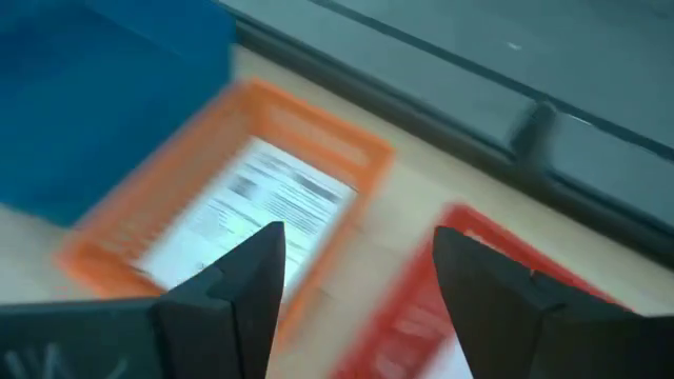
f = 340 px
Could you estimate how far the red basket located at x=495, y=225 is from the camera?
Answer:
Approx. 0.19 m.
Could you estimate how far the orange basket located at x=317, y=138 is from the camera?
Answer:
Approx. 0.24 m.
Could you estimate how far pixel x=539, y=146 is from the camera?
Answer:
Approx. 0.25 m.
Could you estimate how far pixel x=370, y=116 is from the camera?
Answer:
Approx. 0.29 m.
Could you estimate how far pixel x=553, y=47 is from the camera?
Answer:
Approx. 1.51 m.
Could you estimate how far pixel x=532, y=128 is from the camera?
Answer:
Approx. 0.25 m.
